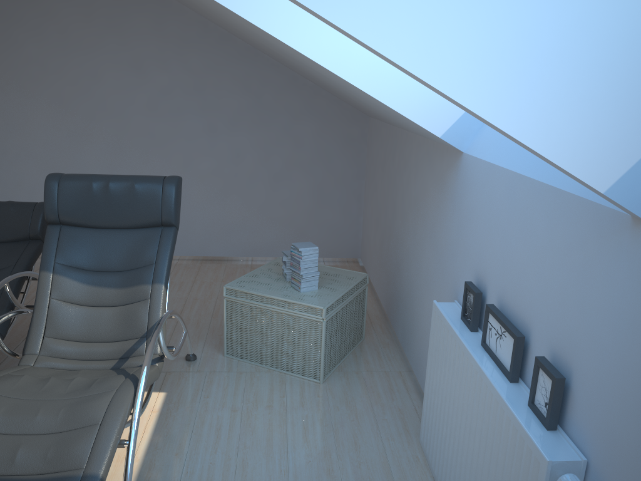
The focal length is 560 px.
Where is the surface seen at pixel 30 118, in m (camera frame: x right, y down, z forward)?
(-2.73, -1.15, 5.23)

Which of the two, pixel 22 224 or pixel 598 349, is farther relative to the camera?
pixel 22 224

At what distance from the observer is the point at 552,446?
5.38ft

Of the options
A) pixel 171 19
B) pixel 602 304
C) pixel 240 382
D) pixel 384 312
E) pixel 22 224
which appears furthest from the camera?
pixel 171 19

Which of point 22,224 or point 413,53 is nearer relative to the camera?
point 413,53

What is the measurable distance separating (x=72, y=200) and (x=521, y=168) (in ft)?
7.74

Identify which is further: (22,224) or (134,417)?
(22,224)

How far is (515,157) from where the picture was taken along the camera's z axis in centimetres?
216

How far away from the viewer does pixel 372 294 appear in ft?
16.3

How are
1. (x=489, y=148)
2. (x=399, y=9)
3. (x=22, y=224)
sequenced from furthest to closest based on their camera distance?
(x=22, y=224) → (x=489, y=148) → (x=399, y=9)

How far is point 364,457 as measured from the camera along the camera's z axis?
2.79m

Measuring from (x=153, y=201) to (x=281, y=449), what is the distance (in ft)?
4.95

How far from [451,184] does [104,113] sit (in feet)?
12.3

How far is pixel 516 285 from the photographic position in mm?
2076

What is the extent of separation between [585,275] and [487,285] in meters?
0.74

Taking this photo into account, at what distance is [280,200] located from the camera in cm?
562

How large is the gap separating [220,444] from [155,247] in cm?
111

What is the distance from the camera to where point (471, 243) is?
2560 millimetres

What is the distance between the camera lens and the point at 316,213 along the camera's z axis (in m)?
5.68

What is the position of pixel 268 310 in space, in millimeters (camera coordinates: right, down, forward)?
(-326, 441, 3504)

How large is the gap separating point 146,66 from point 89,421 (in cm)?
390

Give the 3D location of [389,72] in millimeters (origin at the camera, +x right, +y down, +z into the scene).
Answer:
(315, -774, 2555)

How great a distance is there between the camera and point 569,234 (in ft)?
5.60
